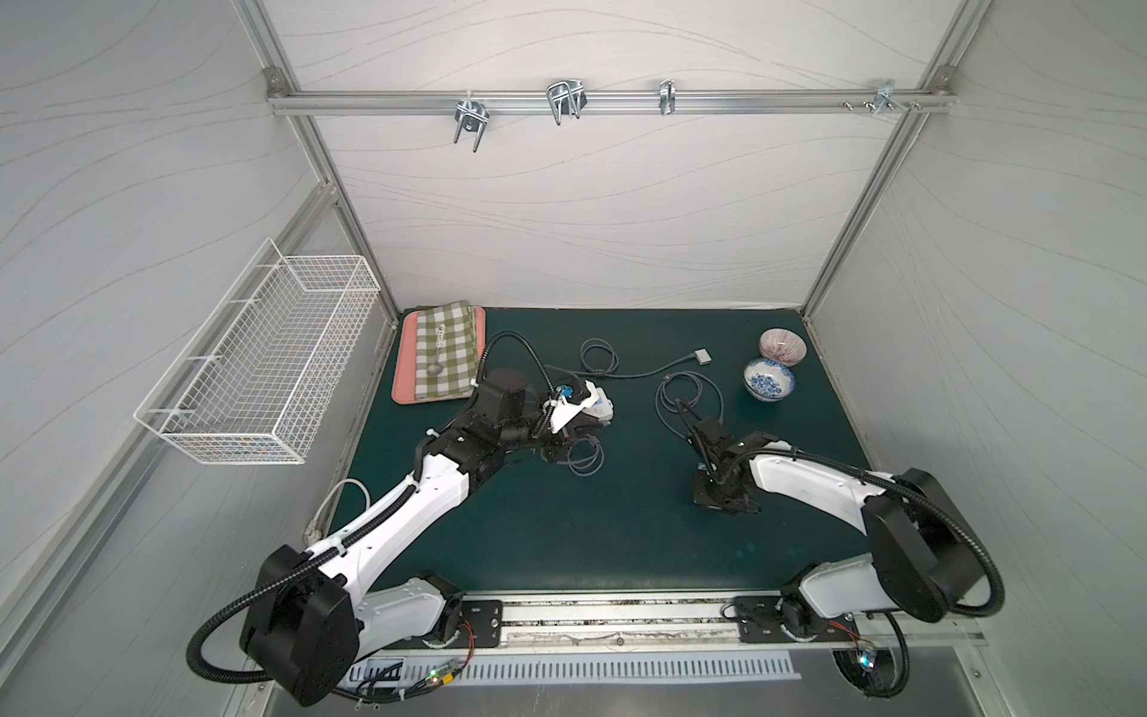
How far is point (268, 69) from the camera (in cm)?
76.5
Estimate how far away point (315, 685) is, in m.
0.393
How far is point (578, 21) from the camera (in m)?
0.745
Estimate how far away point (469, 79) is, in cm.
80.1
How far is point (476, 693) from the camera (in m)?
0.693
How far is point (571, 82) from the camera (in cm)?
79.6
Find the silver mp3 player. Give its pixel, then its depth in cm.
(704, 357), 111.8 cm
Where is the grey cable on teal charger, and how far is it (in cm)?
(599, 357), 111.7 cm
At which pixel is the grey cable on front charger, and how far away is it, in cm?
(584, 450), 95.6 cm
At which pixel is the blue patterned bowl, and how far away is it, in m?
(768, 380), 1.072 m
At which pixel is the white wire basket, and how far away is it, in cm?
(258, 383), 69.0 cm
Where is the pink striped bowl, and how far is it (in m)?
(787, 347), 1.119 m
